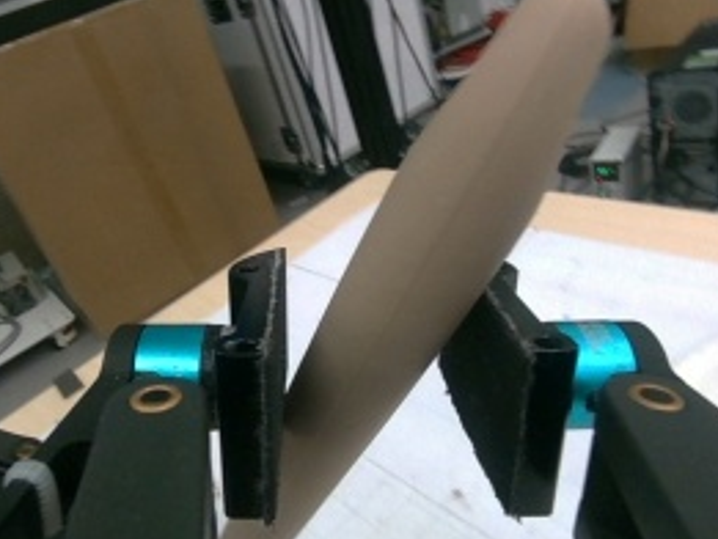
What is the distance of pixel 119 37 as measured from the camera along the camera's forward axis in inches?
64.70

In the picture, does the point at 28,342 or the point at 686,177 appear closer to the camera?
the point at 686,177

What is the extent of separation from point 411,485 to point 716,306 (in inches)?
8.74

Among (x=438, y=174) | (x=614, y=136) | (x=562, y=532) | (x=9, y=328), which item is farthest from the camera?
(x=9, y=328)

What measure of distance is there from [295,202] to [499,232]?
2241 mm

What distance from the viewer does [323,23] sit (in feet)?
4.621

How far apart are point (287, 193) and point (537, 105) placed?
92.08 inches

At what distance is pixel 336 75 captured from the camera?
4.771 feet

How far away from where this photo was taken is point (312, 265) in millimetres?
572

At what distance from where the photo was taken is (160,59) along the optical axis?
5.644 ft

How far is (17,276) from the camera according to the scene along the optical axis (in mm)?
2033

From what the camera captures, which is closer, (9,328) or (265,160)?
(9,328)

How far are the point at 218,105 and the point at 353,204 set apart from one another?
1.334 m

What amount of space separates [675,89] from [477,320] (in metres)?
1.667

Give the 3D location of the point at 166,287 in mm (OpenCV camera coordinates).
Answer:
(-638, 59, 1930)

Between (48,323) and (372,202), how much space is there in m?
1.592

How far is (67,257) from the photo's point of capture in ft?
5.651

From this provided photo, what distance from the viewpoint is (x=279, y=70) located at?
2.043m

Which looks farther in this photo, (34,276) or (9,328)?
(34,276)

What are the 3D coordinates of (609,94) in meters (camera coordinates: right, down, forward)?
(0.971, -0.683, 2.434)

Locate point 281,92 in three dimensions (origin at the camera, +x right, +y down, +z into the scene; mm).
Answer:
(-274, -625, 2096)

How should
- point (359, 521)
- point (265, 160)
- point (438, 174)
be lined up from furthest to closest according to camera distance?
point (265, 160)
point (359, 521)
point (438, 174)

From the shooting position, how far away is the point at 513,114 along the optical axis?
0.076m
